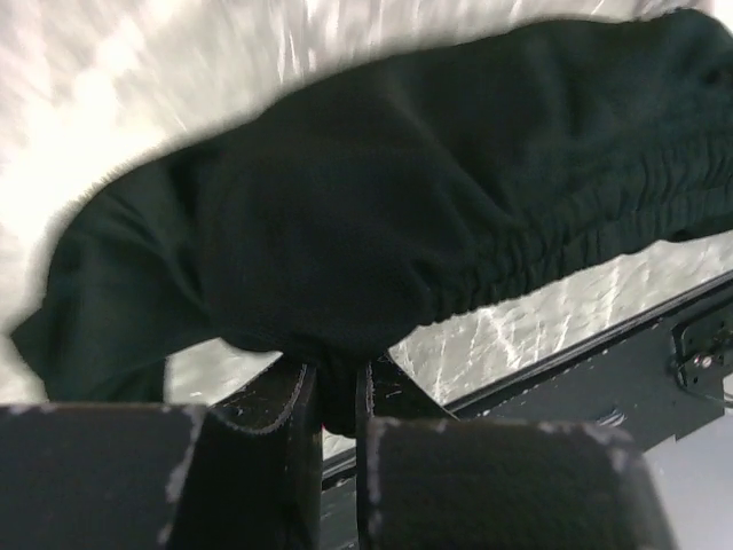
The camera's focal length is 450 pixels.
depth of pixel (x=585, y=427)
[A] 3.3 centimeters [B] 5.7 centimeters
[A] 3.3 centimeters
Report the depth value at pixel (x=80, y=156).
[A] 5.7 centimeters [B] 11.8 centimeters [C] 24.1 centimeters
[C] 24.1 centimeters
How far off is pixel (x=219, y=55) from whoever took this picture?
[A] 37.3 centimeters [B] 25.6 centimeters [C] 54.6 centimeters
[B] 25.6 centimeters
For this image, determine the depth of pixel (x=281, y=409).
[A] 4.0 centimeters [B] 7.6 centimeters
[B] 7.6 centimeters
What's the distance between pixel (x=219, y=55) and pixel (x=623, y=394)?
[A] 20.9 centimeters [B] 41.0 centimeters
[B] 41.0 centimeters
